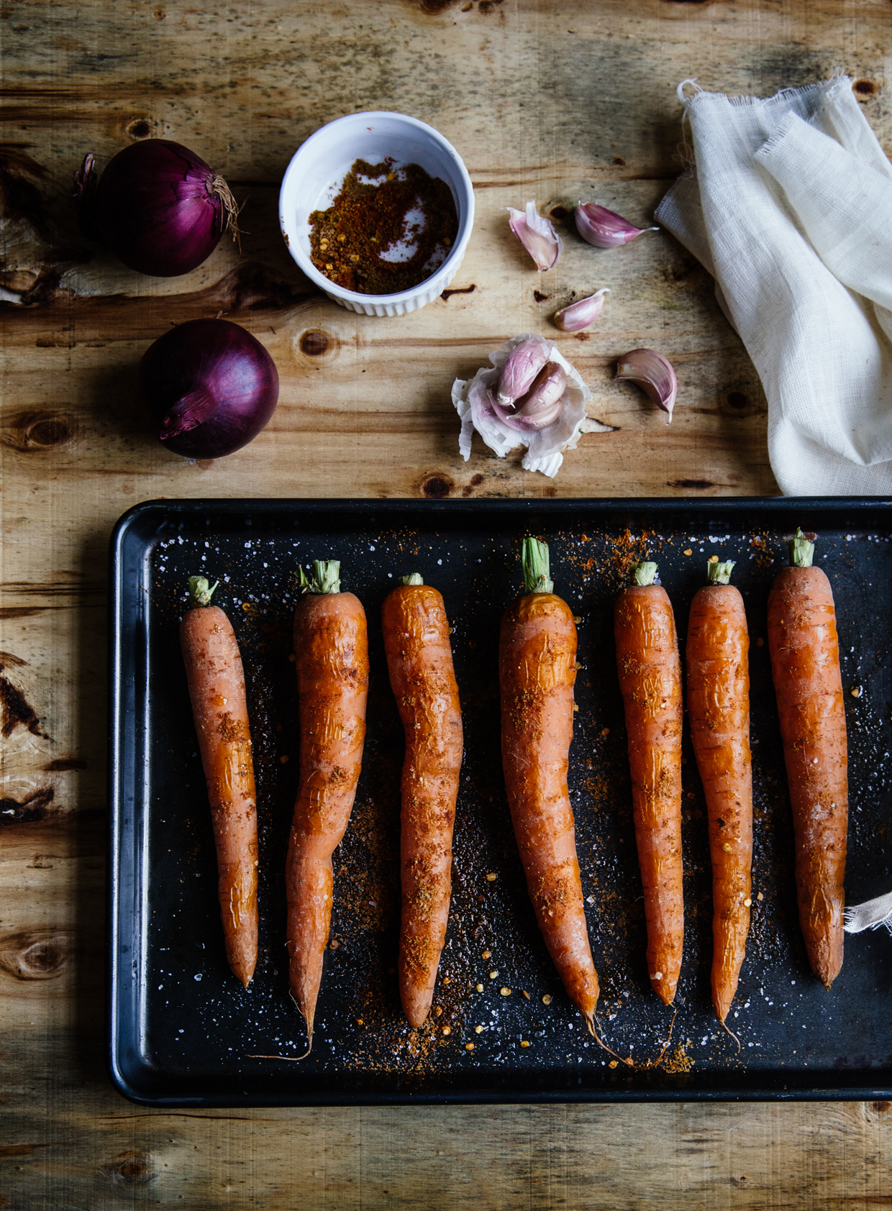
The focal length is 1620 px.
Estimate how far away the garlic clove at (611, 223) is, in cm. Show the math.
Opposite edges: (580, 202), (652, 229)
True size ~ 3.6 cm
Size in pixels = sqrt((652 - 580)**2 + (229 - 202)**2) = 77 px
Distance from the camera = focal length * true size / size in pixels = 1620 * 3.6 / 77 = 75.7 cm
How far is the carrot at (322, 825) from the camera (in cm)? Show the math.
Opposite edges: (329, 558), (310, 1046)
True size ~ 22.1 cm
Size in pixels = sqrt((329 - 310)**2 + (1046 - 558)**2) = 488 px
Distance from the camera = focal length * true size / size in pixels = 1620 * 22.1 / 488 = 73.4 cm
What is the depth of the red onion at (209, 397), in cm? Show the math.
Opposite edges: (209, 318), (209, 457)
True size ~ 6.3 cm
Size in pixels = 457 - 318 = 139 px
Distance from the camera = focal length * true size / size in pixels = 1620 * 6.3 / 139 = 73.4 cm
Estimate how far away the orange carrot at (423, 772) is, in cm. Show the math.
Opposite edges: (412, 572), (429, 1009)
True size ~ 19.8 cm
Size in pixels = sqrt((429 - 412)**2 + (1009 - 572)**2) = 437 px
Distance from the camera = focal length * true size / size in pixels = 1620 * 19.8 / 437 = 73.4 cm
